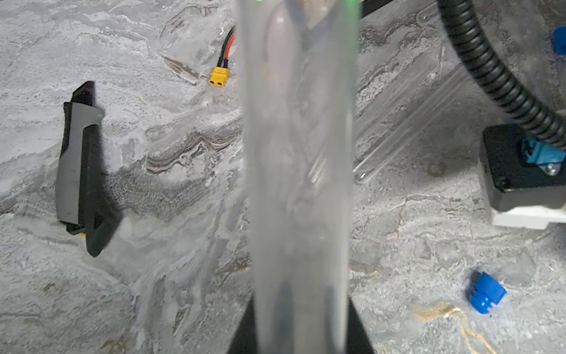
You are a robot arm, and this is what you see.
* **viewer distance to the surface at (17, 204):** 13 inches
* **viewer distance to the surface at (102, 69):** 14 inches
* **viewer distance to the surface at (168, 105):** 13 inches
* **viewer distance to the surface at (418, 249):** 10 inches
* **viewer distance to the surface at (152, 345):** 11 inches
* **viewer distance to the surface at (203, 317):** 11 inches
